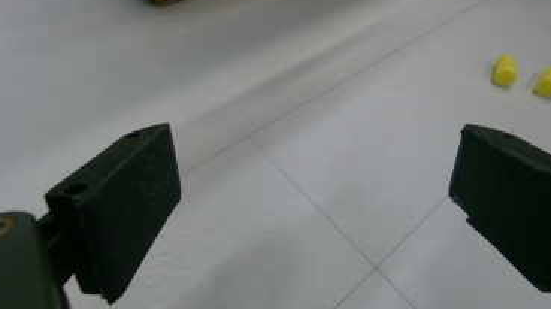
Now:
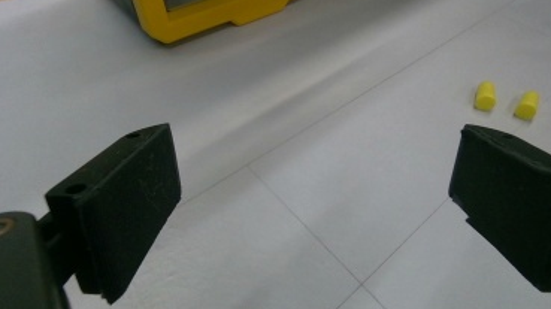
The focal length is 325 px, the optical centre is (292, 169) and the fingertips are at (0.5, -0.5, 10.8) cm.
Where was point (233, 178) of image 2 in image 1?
[233, 150]
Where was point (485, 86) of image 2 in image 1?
[504, 59]
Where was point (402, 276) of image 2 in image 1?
[419, 260]
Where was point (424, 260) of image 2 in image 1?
[442, 243]
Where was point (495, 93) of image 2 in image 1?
[515, 66]
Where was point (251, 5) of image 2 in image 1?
out of view
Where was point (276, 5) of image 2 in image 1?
out of view
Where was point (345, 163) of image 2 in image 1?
[356, 137]
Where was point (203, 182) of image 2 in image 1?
[200, 154]
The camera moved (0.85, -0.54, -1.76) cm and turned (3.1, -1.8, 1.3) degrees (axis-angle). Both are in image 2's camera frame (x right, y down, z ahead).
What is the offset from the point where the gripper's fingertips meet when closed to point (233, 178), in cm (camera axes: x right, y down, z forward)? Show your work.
Same point in image 1: (233, 150)
Lens distortion: small
With the camera's turn undone = (233, 150) rotated by (-3.1, 1.8, -1.3) degrees = (243, 169)
Shift in x = 243 - 233 = 10 px
Pixels from centre = 243 - 292 = -49 px
Depth = (focal length * move right - pixels from centre * move ahead) / shift = (325 * 0.85 - (-49) * (-1.76)) / 10 = (276.25 - 86.24) / 10 = 190.01 / 10 = 19.0 cm
Right of the camera = (x - centre x) * depth / focal length = (233 - 292) * 19.0 / 325 = -3.4 cm
Down from the camera = (y - centre y) * depth / focal length = (178 - 169) * 19.0 / 325 = 0.5 cm
From the fingertips = (right, down, depth) - fingertips = (-3.4, 0.5, 19.0) - (0.5, -0.5, 10.8) = (-3.9, 1.0, 8.2) cm
Would the fingertips close on that exact spot? no
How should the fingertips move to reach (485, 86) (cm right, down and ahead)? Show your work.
Same point in image 1: (504, 59)
Lens distortion: small
With the camera's turn undone = (504, 59) rotated by (-3.1, 1.8, -1.3) degrees = (513, 71)
Shift in x = 513 - 485 = 28 px
Pixels from centre = 513 - 292 = 221 px
Depth = (focal length * move right - pixels from centre * move ahead) / shift = (325 * 0.85 - 221 * (-1.76)) / 28 = (276.25 - (-388.96)) / 28 = 665.21 / 28 = 23.8 cm
Right of the camera = (x - centre x) * depth / focal length = (485 - 292) * 23.8 / 325 = 14.1 cm
Down from the camera = (y - centre y) * depth / focal length = (86 - 169) * 23.8 / 325 = -6.1 cm
From the fingertips = (right, down, depth) - fingertips = (14.1, -6.1, 23.8) - (0.5, -0.5, 10.8) = (13.6, -5.6, 13.0) cm
Would the fingertips close on that exact spot? no
